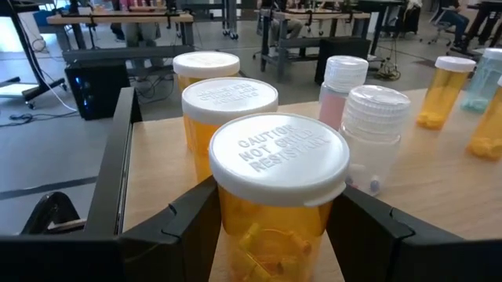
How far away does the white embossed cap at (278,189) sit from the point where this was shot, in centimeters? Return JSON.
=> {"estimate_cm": 7.0}
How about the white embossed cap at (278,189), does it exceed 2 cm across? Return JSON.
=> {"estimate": true}
